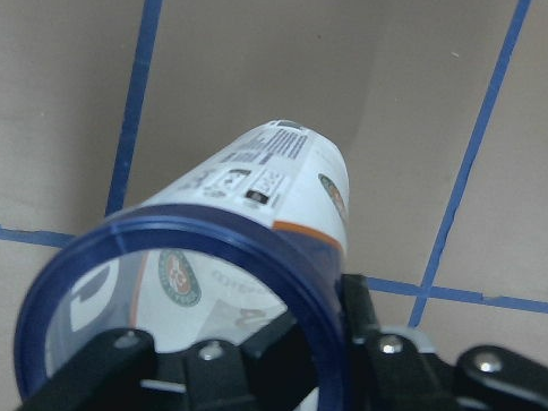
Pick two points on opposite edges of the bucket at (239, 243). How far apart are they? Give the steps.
Real size ≈ 7.9 cm
Opposite edges: (33, 284), (339, 285)
Size in the image = √((339 − 33)² + (285 − 284)²) = 306 px
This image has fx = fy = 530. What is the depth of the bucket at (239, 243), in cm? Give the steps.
Depth = focal length × real size / size in the image = 530 × 7.9 / 306 = 13.7 cm
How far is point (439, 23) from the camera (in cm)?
36.0
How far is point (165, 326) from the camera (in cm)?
19.2
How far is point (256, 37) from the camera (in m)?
0.33
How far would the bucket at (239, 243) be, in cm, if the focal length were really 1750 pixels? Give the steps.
Depth = focal length × real size / size in the image = 1750 × 7.9 / 306 = 45.2 cm
